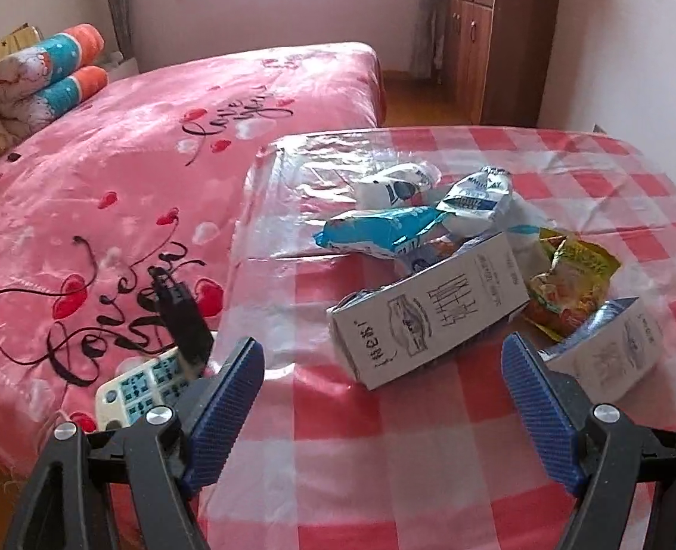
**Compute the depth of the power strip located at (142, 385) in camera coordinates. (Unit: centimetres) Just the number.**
32.0

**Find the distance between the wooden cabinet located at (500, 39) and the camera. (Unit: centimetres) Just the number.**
122.7

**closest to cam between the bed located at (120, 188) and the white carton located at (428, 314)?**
white carton

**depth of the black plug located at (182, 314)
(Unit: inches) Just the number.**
12.4

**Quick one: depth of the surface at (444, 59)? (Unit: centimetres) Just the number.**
204.1

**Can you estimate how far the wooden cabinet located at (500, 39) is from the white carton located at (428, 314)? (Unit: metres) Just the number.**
1.581

